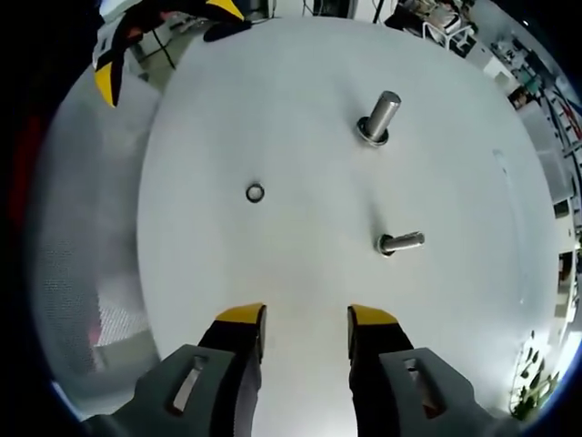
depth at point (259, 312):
0.092 m
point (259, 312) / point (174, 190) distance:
0.164 m
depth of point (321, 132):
0.191 m
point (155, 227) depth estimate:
0.168 m
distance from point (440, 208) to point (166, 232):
0.302 m
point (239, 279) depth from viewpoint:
0.161 m
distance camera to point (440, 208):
0.178 m
